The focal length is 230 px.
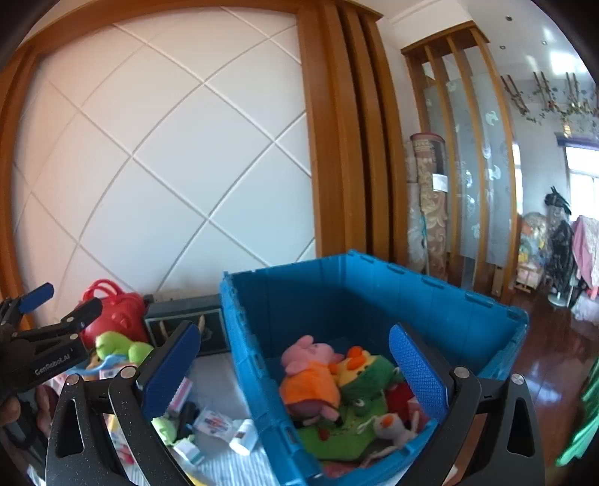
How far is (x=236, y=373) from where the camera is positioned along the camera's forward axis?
597 mm

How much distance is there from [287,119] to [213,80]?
374mm

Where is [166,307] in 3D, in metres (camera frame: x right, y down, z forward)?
(-0.420, 0.170, 0.659)

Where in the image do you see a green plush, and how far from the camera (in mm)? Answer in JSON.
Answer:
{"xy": [364, 377], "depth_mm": 388}

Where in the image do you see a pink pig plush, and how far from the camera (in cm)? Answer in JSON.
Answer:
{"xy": [310, 377], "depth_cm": 39.0}

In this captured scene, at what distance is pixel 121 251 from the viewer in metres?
0.721

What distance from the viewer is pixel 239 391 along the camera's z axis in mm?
522

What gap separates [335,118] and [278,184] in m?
0.379

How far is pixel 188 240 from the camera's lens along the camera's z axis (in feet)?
2.715

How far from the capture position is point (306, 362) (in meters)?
0.438

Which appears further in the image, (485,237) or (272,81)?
(485,237)

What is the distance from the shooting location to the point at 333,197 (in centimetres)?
90.4

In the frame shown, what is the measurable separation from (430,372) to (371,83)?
1.182 m

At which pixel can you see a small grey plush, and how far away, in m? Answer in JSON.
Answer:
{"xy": [392, 425], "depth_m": 0.284}

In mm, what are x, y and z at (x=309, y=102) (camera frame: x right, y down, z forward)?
(59, -625, 800)

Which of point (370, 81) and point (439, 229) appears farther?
point (439, 229)

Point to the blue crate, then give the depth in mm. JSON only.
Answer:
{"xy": [262, 388], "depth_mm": 199}

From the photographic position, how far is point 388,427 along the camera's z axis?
0.938ft

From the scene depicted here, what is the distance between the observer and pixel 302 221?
3.268ft

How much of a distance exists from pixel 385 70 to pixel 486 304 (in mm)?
1177

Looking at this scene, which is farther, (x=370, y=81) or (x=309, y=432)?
(x=370, y=81)
